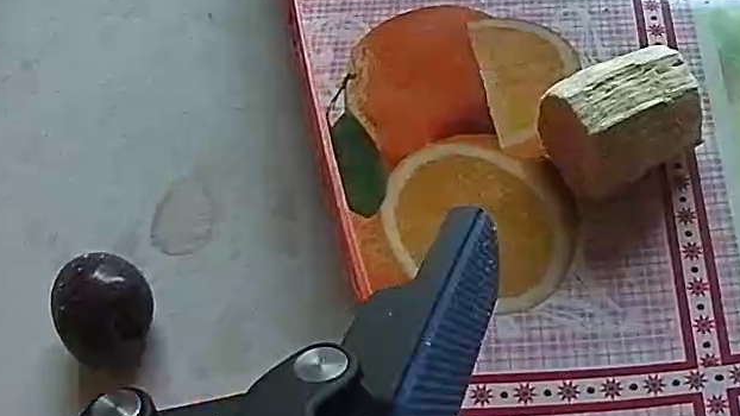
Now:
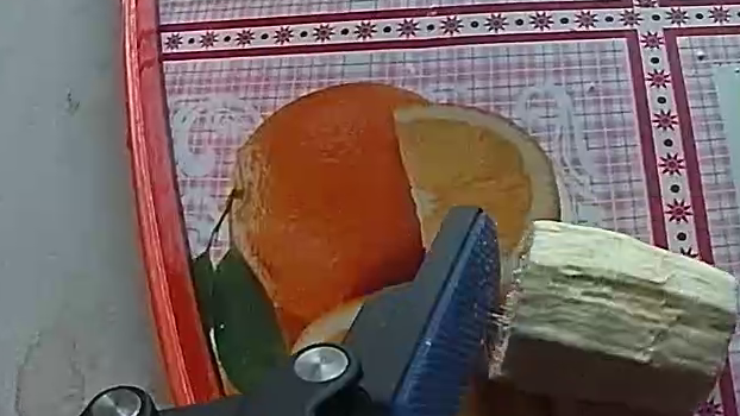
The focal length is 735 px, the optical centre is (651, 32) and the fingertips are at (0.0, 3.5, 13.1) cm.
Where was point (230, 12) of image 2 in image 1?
out of view
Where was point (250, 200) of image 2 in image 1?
[361, 80]
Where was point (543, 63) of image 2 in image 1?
out of view
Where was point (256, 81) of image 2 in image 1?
[365, 4]
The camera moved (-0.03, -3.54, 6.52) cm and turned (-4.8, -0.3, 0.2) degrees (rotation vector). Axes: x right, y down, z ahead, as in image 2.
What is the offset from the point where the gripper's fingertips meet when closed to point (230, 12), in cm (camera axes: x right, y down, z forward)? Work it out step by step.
In image 1: out of view, so can't triangulate
Depth by eye ≈ 14.7 cm
Right of the camera ≈ -9.6 cm
Down from the camera ≈ -0.5 cm
Offset = (right, down, depth) - fingertips = (-9.6, -0.5, 14.7) - (0.0, 3.5, 13.1) = (-9.6, -4.0, 1.6) cm
Would closing now pinch that exact spot? no
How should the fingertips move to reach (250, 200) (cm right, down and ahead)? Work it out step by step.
In image 1: (361, 80)
Lens distortion: too large to triangulate
Depth by eye ≈ 12.5 cm
Right of the camera ≈ -7.8 cm
Down from the camera ≈ 3.3 cm
Offset = (right, down, depth) - fingertips = (-7.8, 3.3, 12.5) - (0.0, 3.5, 13.1) = (-7.8, -0.2, -0.6) cm
Would closing now pinch that exact spot? no
